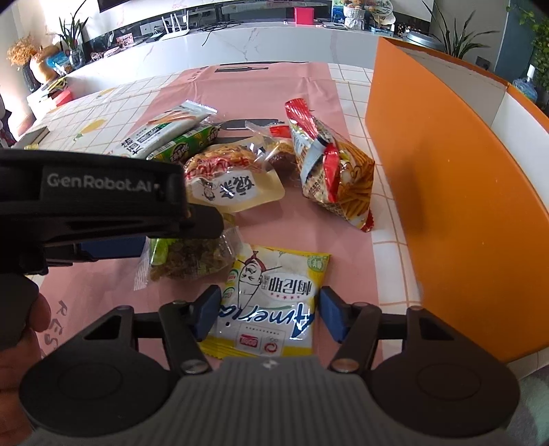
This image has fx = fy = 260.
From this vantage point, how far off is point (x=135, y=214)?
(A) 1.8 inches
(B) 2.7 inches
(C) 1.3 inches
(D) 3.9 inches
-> B
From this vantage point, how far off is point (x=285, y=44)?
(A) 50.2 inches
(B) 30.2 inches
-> A
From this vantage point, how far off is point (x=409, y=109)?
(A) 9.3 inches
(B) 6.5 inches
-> B
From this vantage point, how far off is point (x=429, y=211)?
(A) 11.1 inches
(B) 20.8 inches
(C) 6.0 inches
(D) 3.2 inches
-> C
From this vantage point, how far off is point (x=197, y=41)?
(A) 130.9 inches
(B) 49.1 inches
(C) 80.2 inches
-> B
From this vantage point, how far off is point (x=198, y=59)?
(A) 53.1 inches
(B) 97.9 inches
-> A
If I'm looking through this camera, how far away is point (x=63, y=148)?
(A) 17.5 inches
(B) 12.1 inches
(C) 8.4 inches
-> B
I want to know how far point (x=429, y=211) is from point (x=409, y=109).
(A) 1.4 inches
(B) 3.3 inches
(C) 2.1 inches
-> B
